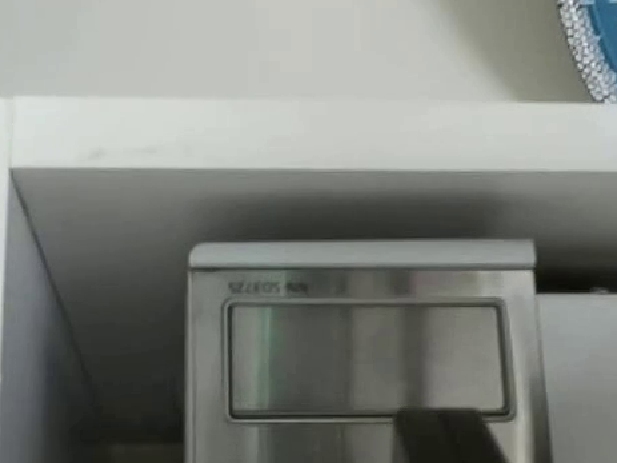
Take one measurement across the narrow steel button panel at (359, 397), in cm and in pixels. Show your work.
Actual size ≈ 8.2 cm
Opposite edges: (187, 399), (532, 396)
Size in the image = √((532 − 187)² + (399 − 396)²) = 345 px
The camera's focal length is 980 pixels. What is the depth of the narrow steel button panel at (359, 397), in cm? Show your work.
Depth = focal length × actual size / size in the image = 980 × 8.2 / 345 = 23.3 cm
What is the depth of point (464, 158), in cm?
23.8
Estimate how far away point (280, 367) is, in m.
0.231
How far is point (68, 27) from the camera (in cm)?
64.7
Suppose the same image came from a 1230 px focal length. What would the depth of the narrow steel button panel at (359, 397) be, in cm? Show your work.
Depth = focal length × actual size / size in the image = 1230 × 8.2 / 345 = 29.2 cm
